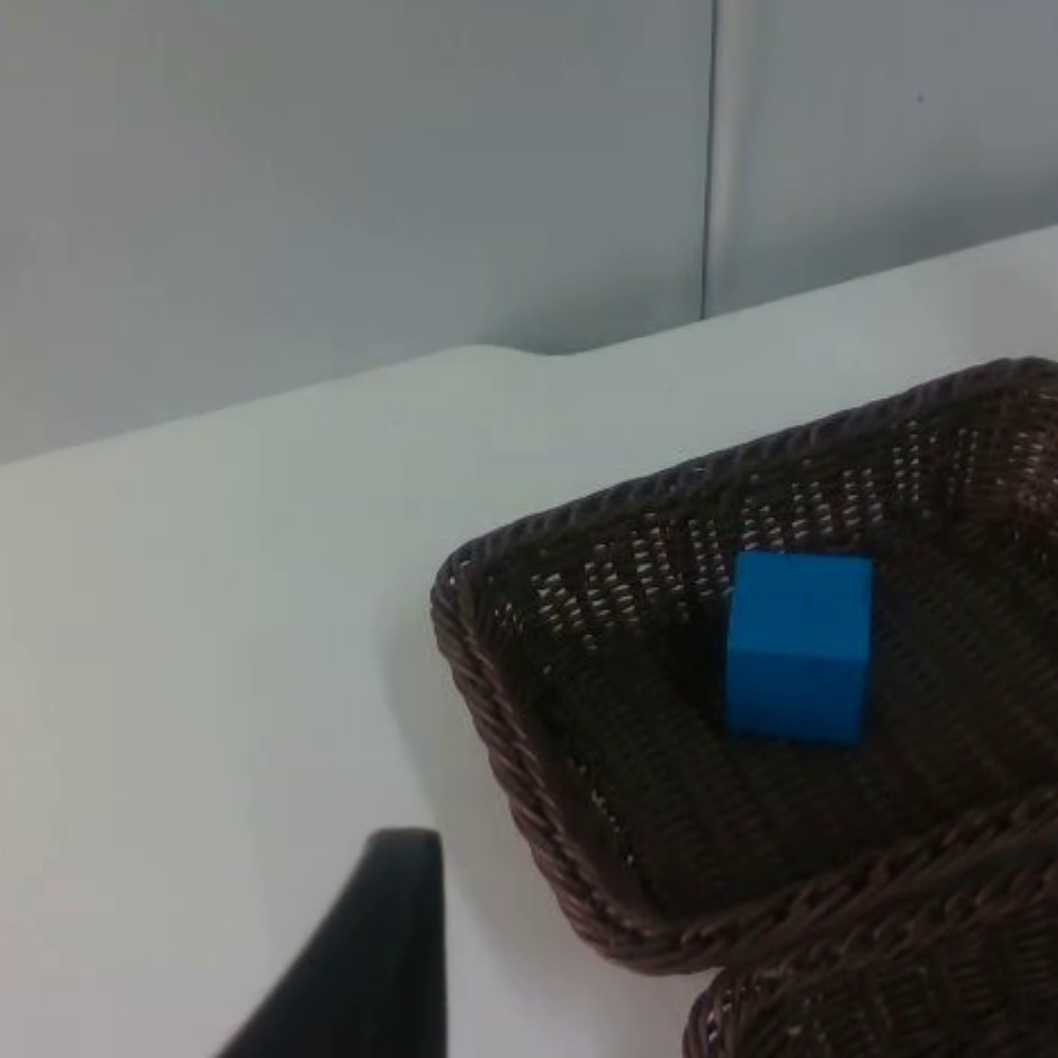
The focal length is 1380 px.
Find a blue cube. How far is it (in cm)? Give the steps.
Location: (798, 642)
Opposite edges: (793, 736), (804, 554)
Size in the image = √((804 - 793)² + (736 - 554)²) = 182 px
Physical size ≈ 6.8 cm
Depth = focal length · physical size / size in the image = 1380 · 6.8 / 182 = 51.6 cm
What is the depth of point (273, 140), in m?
0.606
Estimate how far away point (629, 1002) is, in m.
0.483
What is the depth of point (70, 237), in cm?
61.1
